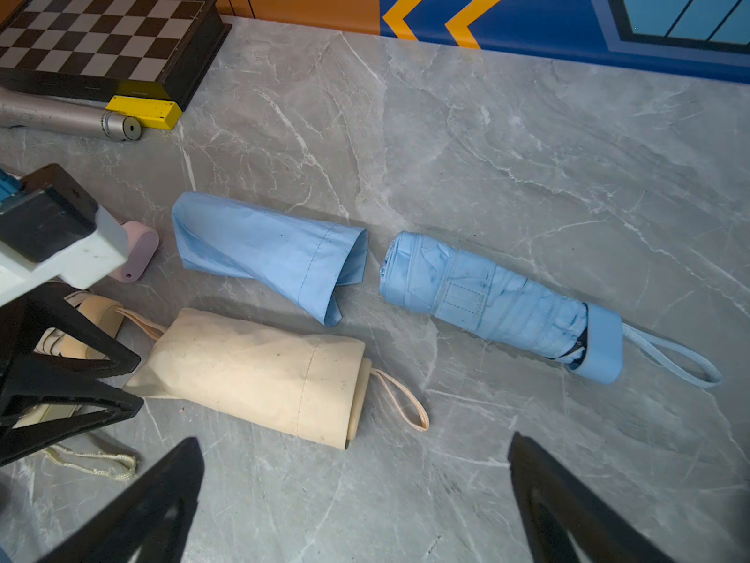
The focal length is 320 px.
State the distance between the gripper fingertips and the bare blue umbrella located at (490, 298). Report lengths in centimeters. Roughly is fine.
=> Around 17 centimeters.
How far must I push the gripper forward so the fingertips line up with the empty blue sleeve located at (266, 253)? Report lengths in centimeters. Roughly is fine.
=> Around 18 centimeters.
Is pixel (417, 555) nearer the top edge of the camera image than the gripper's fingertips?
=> No.
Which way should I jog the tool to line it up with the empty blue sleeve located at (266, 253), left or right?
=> Left.
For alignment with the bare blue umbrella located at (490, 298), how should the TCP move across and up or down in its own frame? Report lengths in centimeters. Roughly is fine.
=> 9 centimeters right, 3 centimeters down.
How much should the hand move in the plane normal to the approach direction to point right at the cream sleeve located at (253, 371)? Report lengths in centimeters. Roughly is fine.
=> 8 centimeters left, 7 centimeters down.
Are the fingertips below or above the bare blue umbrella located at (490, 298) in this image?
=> Below.
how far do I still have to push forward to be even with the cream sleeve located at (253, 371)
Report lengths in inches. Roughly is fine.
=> Around 5 inches.
